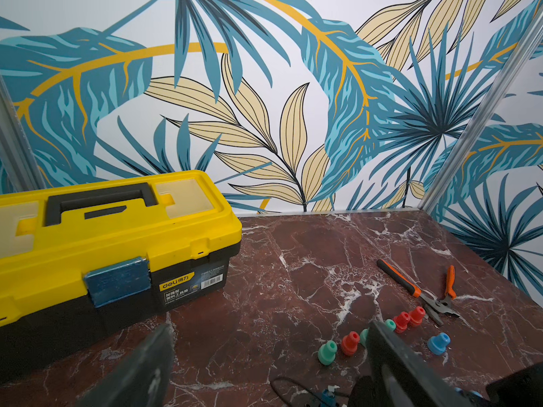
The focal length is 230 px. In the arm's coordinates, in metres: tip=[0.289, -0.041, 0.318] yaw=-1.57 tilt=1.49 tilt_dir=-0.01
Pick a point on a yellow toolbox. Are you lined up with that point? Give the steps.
Yellow toolbox: at (86, 239)
Going straight down, the gripper lands: below the picture
Offset right in the picture ≈ -0.200 m
Offset up in the picture ≈ 0.156 m
Picture right, in the arm's axes = (cos(yaw), sin(yaw)) = (cos(-1.57), sin(-1.57)) = (0.001, -1.000)
Picture up, in the arm's axes = (-sin(yaw), cos(yaw)) = (1.000, 0.001)
Move = offset right × picture right + offset up × picture up = -0.200 × (0.001, -1.000) + 0.156 × (1.000, 0.001) = (0.156, 0.200) m
Target = tip + move = (0.289, -0.041) + (0.156, 0.200) = (0.445, 0.159) m
Length of the move = √(0.156² + 0.200²) = 0.254 m
Lined up (within 0.02 m)? 0.254 ≥ 0.02, so no
